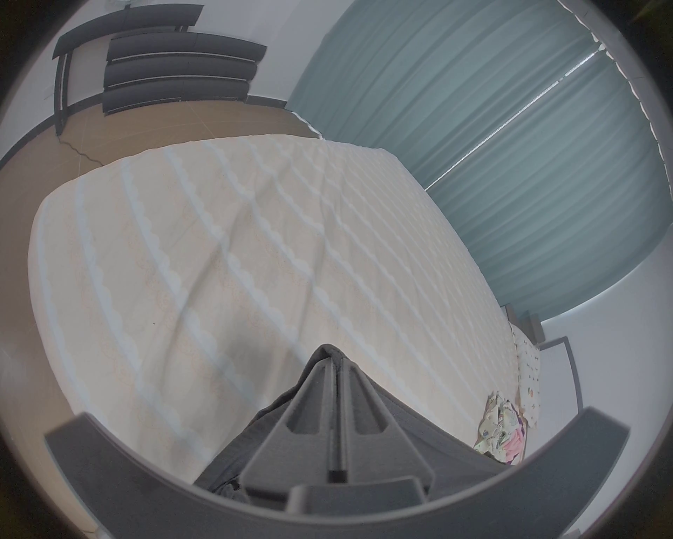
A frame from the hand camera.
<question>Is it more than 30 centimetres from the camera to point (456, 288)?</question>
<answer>Yes.</answer>
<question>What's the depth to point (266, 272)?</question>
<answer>22.4 centimetres.</answer>
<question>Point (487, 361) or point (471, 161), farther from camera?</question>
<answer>Point (471, 161).</answer>
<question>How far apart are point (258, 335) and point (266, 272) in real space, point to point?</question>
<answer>8.0 centimetres.</answer>
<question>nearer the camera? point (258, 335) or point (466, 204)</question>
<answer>Point (258, 335).</answer>
